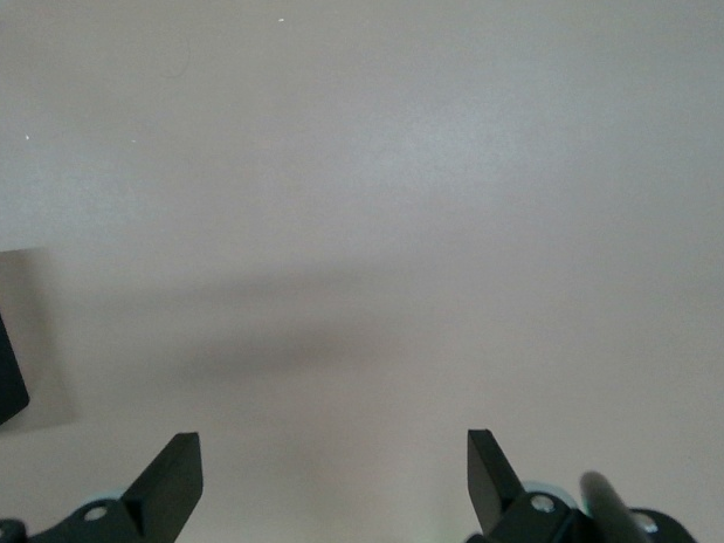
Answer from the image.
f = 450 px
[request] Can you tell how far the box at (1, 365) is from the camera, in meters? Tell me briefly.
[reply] 0.591m, roughly.
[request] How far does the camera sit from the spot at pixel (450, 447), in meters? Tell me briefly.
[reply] Maybe 0.631m.
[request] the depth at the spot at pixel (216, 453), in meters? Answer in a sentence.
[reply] Its depth is about 0.644m.
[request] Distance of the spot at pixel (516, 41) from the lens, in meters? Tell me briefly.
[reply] 0.544m or so.
